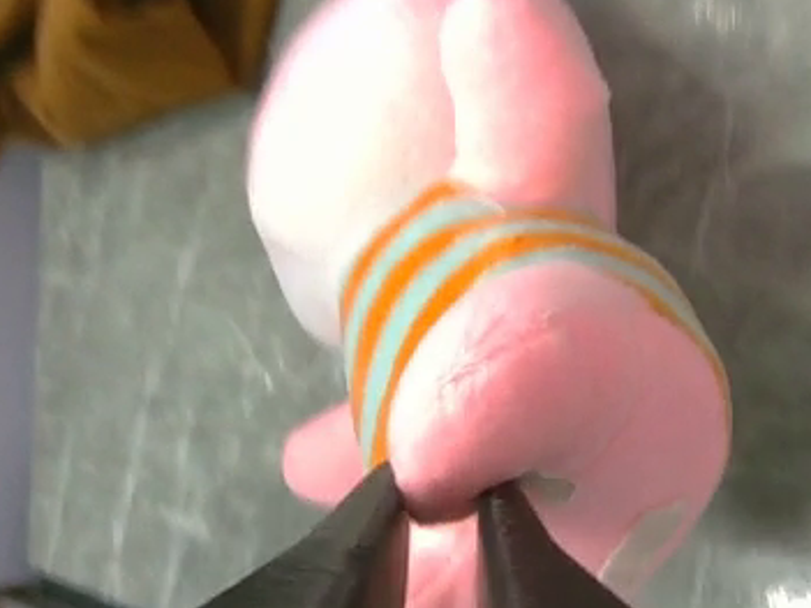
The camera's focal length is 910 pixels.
Input: distance from fingertips to the brown cloth seen at (68, 1) (meters)? Just the number.
Output: 0.301
